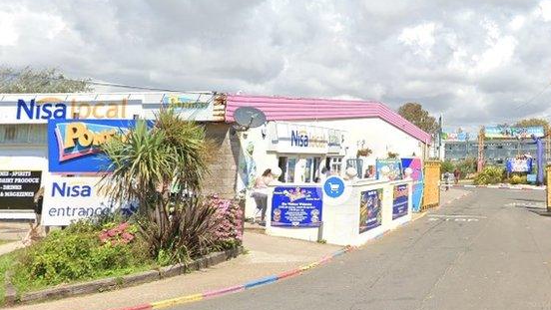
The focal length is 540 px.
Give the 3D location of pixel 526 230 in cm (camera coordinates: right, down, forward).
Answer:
(863, 263, 1787)

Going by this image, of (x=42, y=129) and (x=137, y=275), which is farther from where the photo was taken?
(x=42, y=129)

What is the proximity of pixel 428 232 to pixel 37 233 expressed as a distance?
1128cm

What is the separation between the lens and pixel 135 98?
18120mm

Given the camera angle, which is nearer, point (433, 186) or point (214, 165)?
point (214, 165)

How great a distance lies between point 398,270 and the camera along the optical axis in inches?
425

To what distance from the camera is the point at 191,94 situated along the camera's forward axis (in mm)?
16866

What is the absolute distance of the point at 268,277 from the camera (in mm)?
10171

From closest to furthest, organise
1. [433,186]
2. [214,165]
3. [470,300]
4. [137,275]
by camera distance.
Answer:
[470,300] → [137,275] → [214,165] → [433,186]

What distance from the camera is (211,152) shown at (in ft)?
44.5

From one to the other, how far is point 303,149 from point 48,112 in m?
8.59

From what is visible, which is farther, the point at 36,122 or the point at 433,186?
the point at 433,186

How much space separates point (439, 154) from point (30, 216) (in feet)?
168

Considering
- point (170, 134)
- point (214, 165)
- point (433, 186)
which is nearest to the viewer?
point (170, 134)

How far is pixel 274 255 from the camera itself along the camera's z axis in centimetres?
1247

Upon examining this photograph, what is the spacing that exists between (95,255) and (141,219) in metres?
1.56

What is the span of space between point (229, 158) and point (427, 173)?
43.5 ft

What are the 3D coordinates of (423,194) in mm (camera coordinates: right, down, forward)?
(7118, 1928, 25465)

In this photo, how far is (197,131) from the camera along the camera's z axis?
39.7ft

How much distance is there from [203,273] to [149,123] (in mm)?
3922

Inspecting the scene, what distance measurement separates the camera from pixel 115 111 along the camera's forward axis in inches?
722

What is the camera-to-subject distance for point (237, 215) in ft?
41.2

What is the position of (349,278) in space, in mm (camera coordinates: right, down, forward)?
(1407, 2326, 10160)
